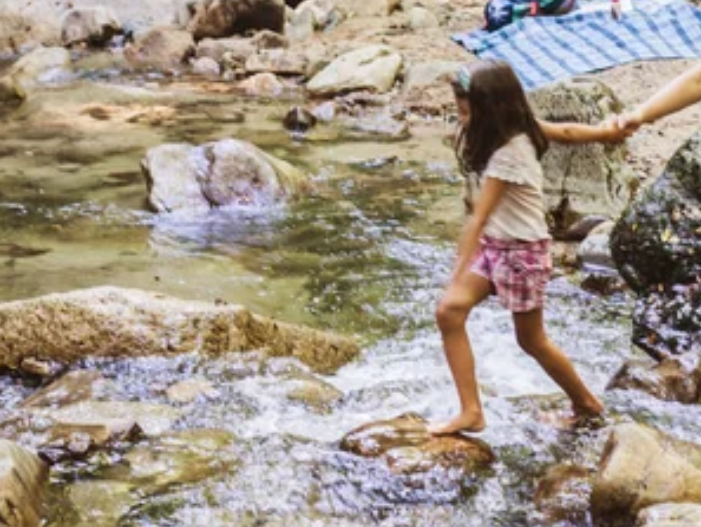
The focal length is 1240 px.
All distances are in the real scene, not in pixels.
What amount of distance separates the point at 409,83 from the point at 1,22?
5.69m

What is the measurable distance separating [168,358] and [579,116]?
3.83 meters

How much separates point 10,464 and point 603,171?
513cm

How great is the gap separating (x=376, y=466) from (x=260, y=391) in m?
0.97

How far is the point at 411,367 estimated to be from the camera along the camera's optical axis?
5.99 m

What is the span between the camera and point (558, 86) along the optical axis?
8.68 m

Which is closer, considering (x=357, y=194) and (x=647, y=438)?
(x=647, y=438)

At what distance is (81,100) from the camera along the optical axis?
12225 mm

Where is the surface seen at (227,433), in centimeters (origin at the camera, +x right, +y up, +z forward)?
(-51, -71, 517)

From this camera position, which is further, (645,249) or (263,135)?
(263,135)

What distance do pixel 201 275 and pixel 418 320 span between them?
1420 mm

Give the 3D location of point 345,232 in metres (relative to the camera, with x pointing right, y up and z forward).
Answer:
(-0.03, 0.21, 8.31)

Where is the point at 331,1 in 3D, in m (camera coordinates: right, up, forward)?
(-0.25, 3.46, 16.28)

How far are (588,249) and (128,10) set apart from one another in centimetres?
965

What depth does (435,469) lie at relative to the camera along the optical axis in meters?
4.74

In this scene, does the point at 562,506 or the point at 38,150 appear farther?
the point at 38,150

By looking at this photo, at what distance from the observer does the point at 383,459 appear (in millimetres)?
4825

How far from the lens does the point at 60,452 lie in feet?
16.2

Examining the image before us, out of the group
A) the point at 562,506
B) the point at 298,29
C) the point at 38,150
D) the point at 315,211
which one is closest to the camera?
the point at 562,506

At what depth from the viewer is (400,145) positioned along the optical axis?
10.7 m

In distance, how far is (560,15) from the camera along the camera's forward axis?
39.5ft

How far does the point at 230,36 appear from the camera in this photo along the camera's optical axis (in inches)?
601

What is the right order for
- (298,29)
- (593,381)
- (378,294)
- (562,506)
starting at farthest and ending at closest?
(298,29), (378,294), (593,381), (562,506)
